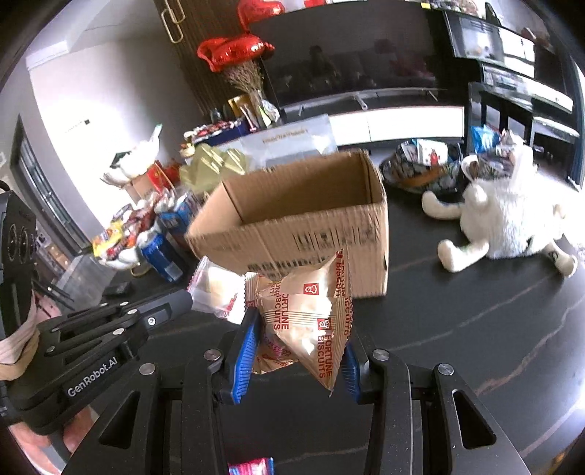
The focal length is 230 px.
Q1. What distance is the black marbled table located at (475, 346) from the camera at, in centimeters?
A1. Its depth is about 19.8 centimeters.

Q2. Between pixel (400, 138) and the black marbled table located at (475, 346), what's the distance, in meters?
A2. It's about 1.324 meters.

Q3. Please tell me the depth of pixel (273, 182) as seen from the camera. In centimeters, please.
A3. Estimated at 34.0 centimeters.

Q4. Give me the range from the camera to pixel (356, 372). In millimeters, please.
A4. I'd say 71 millimeters.

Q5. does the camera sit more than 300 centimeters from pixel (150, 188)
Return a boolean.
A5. False

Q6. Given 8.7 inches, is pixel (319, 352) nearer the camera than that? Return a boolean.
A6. True

